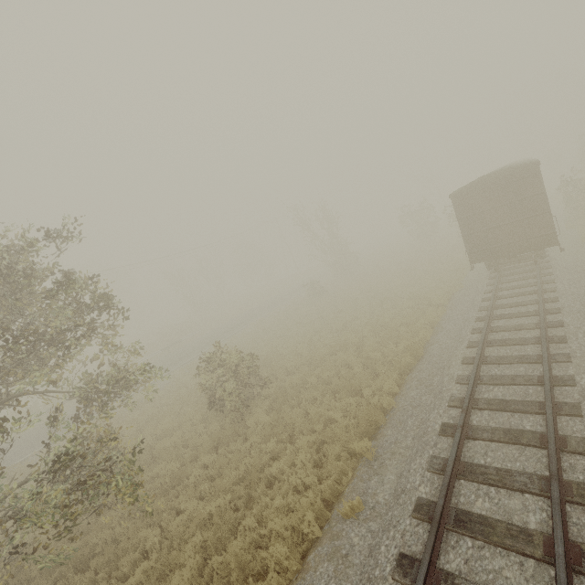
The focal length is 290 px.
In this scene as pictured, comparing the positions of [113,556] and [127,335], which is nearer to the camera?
[113,556]

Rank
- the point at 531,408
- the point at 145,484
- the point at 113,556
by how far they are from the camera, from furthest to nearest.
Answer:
the point at 145,484 → the point at 113,556 → the point at 531,408

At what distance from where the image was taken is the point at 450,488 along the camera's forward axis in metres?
5.38

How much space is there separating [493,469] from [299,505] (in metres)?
4.09

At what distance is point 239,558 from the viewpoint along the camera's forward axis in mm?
6004

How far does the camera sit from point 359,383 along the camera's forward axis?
36.5 feet

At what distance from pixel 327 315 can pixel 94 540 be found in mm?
16112

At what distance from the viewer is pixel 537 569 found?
3.96m

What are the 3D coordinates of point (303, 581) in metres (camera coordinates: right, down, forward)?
(0.20, 5.08, 5.13)

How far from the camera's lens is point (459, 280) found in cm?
1781

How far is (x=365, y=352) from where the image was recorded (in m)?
12.6

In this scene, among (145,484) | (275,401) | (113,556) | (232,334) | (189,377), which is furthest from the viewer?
(232,334)

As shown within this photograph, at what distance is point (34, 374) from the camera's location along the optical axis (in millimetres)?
7109

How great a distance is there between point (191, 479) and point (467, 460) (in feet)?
25.7

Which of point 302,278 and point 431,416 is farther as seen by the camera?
point 302,278

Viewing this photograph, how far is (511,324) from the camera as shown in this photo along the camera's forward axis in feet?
33.3

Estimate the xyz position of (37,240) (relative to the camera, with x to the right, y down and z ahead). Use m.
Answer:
(-6.59, -1.34, 7.57)

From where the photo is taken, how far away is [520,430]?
5.99m

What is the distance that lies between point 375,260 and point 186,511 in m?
34.9

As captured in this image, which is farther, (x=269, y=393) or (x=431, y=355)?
(x=269, y=393)
